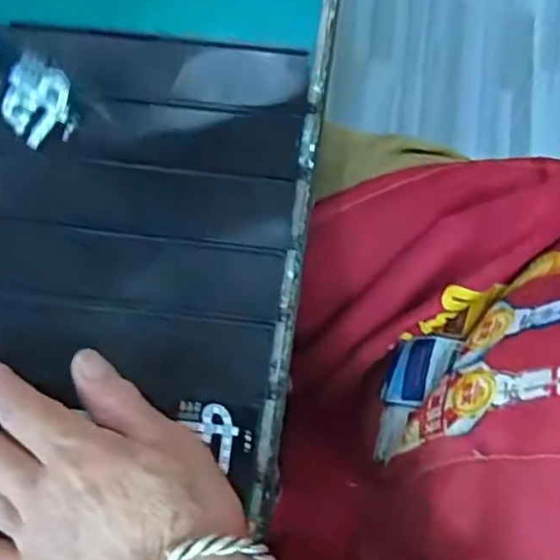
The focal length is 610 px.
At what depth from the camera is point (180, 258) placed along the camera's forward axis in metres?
0.317

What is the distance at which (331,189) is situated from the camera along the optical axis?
1.267 feet

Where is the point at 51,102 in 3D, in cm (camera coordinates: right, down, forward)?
(-10.3, -8.0, 27.8)

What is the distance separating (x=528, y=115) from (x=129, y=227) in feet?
3.713

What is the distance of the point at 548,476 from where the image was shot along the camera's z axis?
0.256m

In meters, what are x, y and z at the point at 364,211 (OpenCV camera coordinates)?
(0.051, -0.041, 0.371)

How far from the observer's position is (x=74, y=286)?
0.311 meters

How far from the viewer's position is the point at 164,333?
12.02 inches

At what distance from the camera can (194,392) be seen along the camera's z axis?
297 millimetres

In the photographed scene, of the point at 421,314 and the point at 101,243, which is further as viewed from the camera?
the point at 421,314

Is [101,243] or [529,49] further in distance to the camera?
[529,49]

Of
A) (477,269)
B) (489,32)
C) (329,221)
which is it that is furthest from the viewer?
(489,32)

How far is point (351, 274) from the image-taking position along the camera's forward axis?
378 mm

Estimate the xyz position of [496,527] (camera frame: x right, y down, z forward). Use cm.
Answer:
(9.8, 11.2, 27.7)

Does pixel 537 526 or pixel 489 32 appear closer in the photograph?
pixel 537 526

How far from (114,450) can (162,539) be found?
0.131ft

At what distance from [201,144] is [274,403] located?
0.474ft

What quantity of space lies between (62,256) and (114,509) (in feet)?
0.452

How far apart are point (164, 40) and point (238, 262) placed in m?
0.134

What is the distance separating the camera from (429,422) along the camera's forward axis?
316 mm

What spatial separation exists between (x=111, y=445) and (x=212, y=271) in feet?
0.346

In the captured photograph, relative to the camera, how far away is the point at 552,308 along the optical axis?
291mm

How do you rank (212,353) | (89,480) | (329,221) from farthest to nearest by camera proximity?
(329,221)
(212,353)
(89,480)
